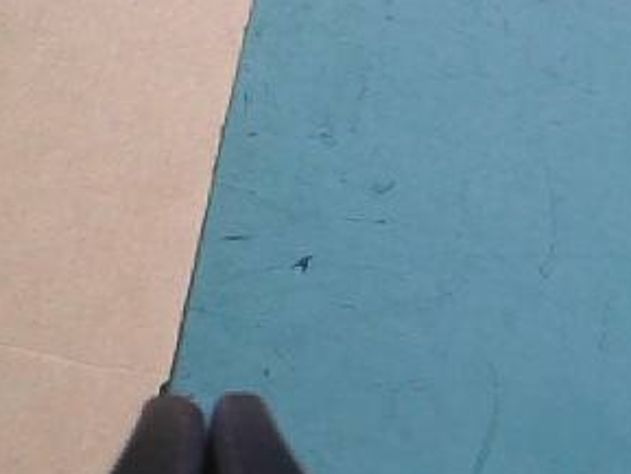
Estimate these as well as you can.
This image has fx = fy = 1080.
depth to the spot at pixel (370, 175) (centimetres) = 29.8
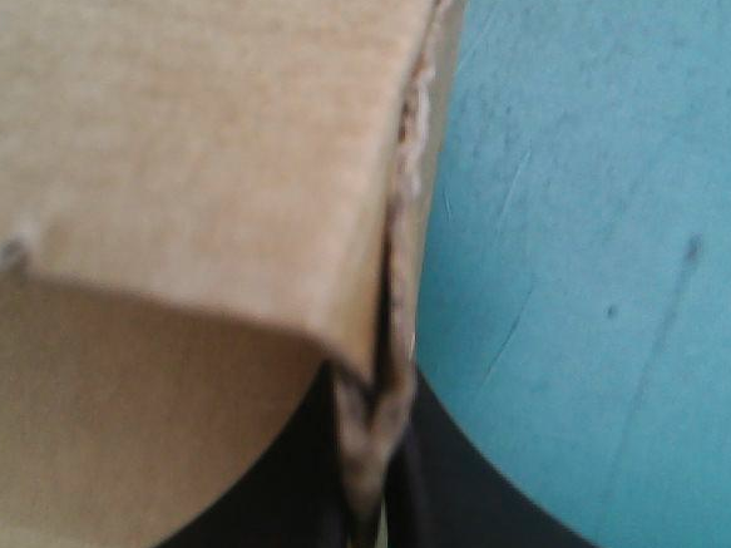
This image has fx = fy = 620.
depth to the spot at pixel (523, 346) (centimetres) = 24.5
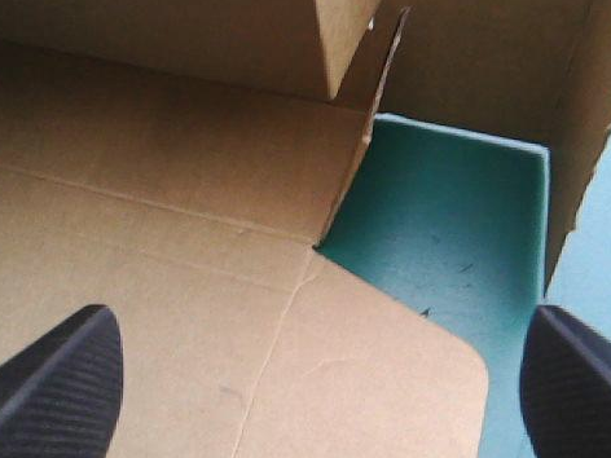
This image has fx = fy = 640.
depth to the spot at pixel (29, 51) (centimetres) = 42.5
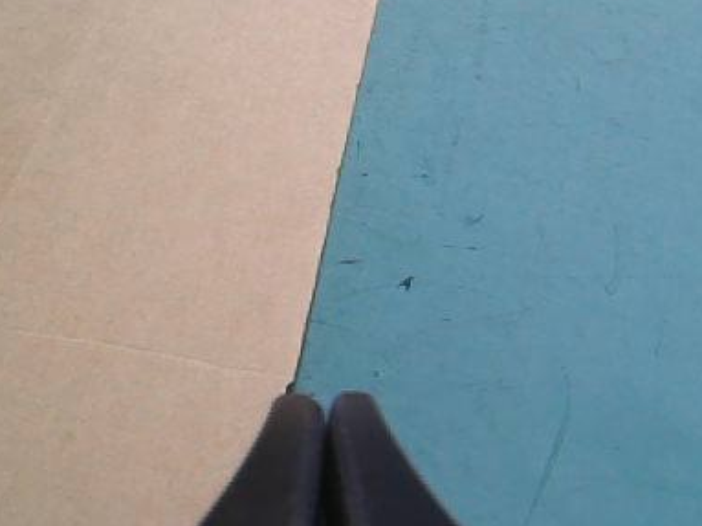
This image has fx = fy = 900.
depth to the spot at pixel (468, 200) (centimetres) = 29.8
